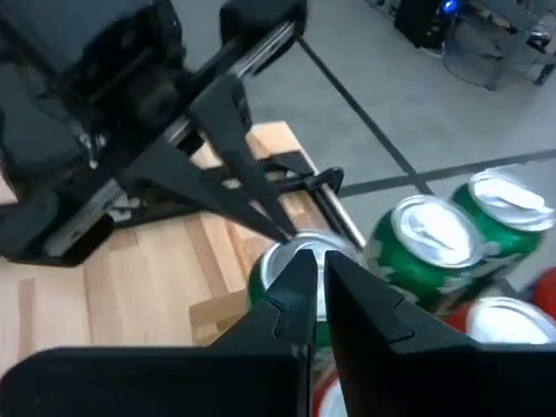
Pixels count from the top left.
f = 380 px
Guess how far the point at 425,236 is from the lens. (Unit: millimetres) Somewhere near 216 mm.
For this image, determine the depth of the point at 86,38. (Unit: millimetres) 133 mm, roughly.
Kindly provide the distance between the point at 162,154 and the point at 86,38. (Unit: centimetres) 5.3 cm or so.
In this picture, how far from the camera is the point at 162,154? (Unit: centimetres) Looks like 16.8 cm.
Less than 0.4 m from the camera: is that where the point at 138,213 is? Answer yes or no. No
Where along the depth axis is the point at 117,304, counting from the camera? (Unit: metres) Looks like 0.465 m.
